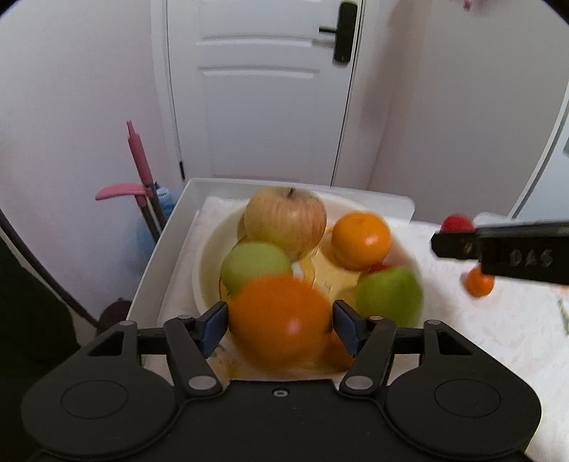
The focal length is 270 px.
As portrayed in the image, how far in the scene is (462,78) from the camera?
0.461m

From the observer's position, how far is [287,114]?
3.388 feet

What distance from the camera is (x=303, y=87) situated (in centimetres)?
93.7

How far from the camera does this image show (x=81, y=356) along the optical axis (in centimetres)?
6.1

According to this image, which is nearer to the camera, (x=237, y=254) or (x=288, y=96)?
(x=237, y=254)

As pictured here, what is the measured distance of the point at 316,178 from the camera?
1.277 metres

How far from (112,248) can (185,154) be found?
61.1cm

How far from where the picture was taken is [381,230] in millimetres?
233

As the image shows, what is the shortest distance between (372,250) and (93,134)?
815 mm

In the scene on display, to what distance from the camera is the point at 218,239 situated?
0.237m

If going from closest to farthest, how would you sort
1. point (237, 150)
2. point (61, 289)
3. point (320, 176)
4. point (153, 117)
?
1. point (61, 289)
2. point (153, 117)
3. point (237, 150)
4. point (320, 176)

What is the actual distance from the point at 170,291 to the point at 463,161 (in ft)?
2.243

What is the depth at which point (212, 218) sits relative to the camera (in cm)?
28.0

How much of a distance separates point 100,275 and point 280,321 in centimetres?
84.8

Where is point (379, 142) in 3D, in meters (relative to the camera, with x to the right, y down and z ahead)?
(0.454, -0.479, 1.100)

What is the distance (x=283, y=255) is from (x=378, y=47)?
1.039 m

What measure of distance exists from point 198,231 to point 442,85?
77.6 centimetres

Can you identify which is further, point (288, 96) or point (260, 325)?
point (288, 96)

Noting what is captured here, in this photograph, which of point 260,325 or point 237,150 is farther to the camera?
point 237,150

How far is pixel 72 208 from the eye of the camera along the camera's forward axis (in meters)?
0.561

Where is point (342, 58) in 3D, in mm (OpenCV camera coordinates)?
(237, -724, 817)

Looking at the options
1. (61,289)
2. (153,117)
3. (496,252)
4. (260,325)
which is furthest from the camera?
(153,117)

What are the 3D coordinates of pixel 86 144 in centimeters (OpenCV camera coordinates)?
(-56.3, -29.7, 57.7)
